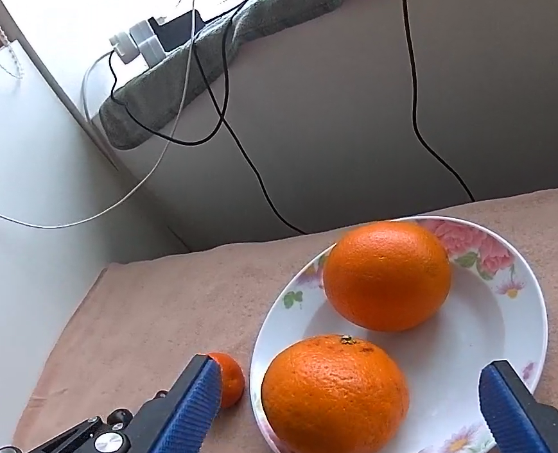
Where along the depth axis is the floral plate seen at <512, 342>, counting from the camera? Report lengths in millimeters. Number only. 169
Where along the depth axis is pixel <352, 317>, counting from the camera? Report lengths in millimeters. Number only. 224
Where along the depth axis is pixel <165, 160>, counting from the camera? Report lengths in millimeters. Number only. 580
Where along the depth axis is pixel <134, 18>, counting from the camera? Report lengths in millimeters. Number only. 680
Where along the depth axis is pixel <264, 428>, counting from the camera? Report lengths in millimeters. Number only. 206
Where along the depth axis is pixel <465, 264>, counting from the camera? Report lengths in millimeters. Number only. 222
